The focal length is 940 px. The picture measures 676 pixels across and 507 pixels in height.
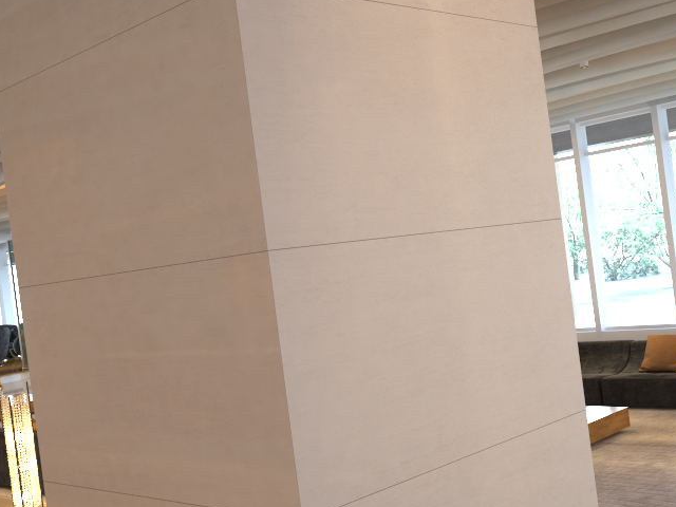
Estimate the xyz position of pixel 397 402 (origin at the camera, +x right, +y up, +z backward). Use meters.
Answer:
(0.15, -0.38, -2.40)

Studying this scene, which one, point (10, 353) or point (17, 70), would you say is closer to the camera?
point (17, 70)

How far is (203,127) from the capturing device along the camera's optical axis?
2275mm

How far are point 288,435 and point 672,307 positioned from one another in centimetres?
1289

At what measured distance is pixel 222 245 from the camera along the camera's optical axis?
89.1 inches

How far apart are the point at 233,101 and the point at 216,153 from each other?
139 millimetres

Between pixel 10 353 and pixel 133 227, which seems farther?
pixel 10 353

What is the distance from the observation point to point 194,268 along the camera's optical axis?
2.35m

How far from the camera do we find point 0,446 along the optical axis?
9.28 metres

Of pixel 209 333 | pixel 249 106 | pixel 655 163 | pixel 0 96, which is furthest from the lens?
pixel 655 163

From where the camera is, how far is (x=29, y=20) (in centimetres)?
284

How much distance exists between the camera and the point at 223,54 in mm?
2198

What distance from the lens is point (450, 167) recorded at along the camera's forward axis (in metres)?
2.64

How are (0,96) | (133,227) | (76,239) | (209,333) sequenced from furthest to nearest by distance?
(0,96), (76,239), (133,227), (209,333)

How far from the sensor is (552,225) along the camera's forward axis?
298 centimetres

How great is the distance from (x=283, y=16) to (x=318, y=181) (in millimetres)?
401

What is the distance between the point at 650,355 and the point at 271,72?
805 cm

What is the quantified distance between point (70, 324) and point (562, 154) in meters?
13.2

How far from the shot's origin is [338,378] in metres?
2.26

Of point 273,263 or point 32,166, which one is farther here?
point 32,166

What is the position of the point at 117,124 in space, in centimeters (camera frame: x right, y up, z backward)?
(-59, 35, -254)

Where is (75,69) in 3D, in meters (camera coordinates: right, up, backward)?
(-0.74, 0.52, -2.67)

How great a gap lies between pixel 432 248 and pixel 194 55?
2.66 ft
